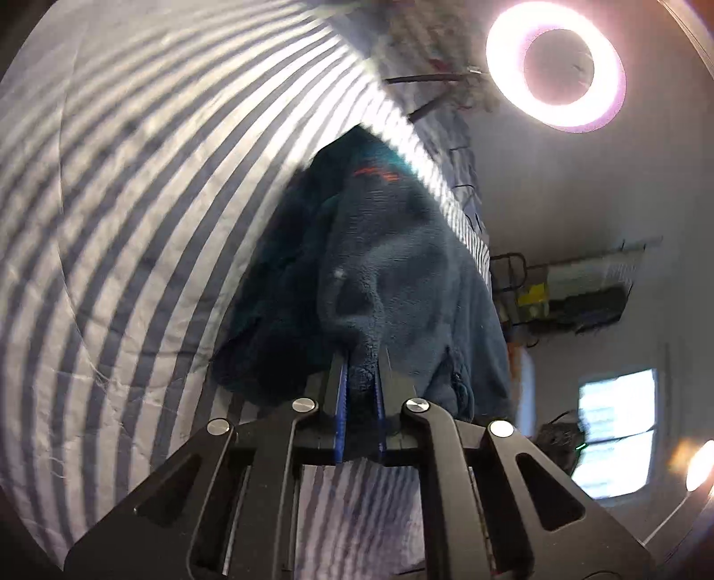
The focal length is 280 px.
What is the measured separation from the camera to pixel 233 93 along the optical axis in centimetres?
18.4

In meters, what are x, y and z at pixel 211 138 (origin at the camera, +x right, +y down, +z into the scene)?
(-0.114, -0.115, 0.169)

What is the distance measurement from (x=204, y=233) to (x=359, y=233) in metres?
0.107

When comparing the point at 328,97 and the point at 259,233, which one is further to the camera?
the point at 328,97

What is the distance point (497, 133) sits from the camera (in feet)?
4.203

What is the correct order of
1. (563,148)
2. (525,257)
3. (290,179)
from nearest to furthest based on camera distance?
(290,179) → (563,148) → (525,257)

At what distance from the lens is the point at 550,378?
267.6 cm

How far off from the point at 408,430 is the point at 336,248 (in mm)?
102

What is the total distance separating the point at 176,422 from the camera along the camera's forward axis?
0.126 meters

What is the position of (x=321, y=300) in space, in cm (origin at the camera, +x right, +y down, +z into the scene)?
(-1.7, 0.7, 13.1)

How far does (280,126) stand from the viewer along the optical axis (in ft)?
0.744

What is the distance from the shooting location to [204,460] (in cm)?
5.0

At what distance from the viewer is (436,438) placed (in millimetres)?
61

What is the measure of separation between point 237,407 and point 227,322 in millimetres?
60

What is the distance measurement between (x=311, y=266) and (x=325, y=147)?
0.134 meters

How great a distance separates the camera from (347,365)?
10.4cm

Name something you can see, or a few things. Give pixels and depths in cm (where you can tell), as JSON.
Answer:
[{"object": "striped bed", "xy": [134, 223]}, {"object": "dark teal fleece garment", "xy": [402, 277], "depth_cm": 16.4}]
